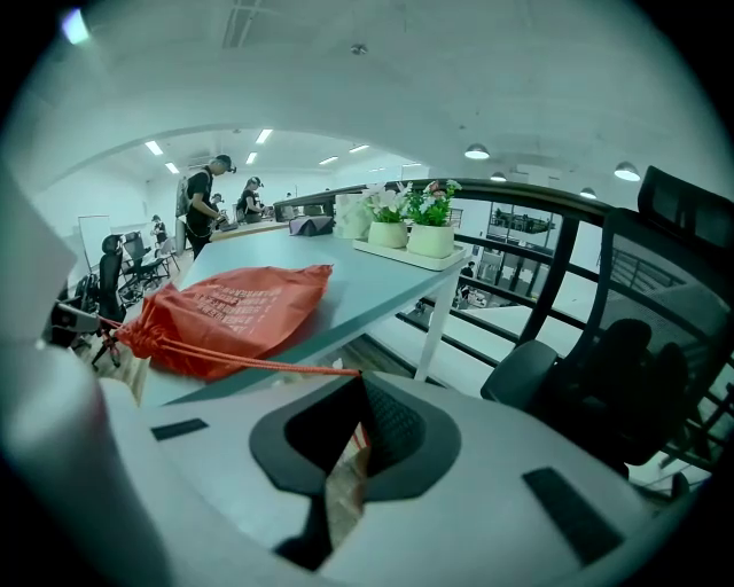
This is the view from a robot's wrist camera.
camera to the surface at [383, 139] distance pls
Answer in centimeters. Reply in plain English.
Looking through the camera, the surface at [383, 139] is about 278.0 cm away.
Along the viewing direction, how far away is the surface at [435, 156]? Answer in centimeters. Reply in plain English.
Along the camera's viewing axis, the surface at [435, 156] is 367.8 cm out.
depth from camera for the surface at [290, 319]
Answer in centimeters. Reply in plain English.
Along the camera's viewing axis, the surface at [290, 319] is 18.8 cm out.
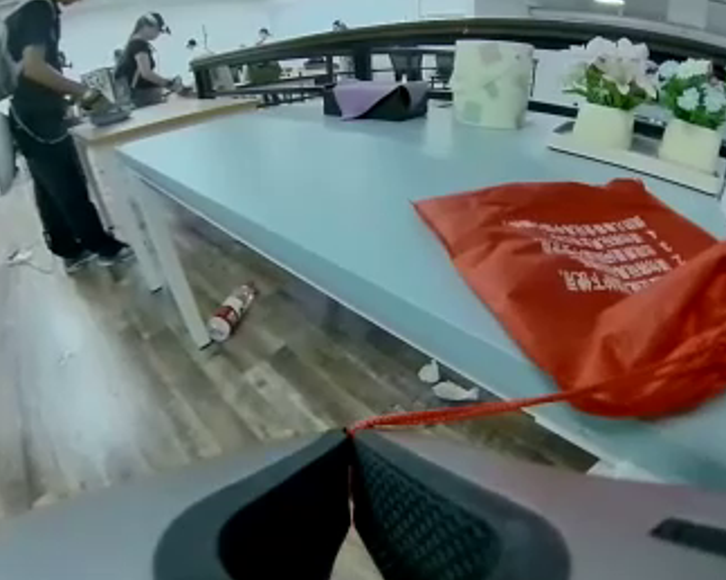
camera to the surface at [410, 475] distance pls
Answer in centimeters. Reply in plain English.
Looking through the camera, the surface at [410, 475] is about 8.2 cm away.
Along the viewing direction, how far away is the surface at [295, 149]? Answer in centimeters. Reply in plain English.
Along the camera's viewing axis, the surface at [295, 149] is 55.4 cm out.
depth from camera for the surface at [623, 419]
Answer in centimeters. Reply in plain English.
Along the camera's viewing axis, the surface at [623, 419] is 15.6 cm out.
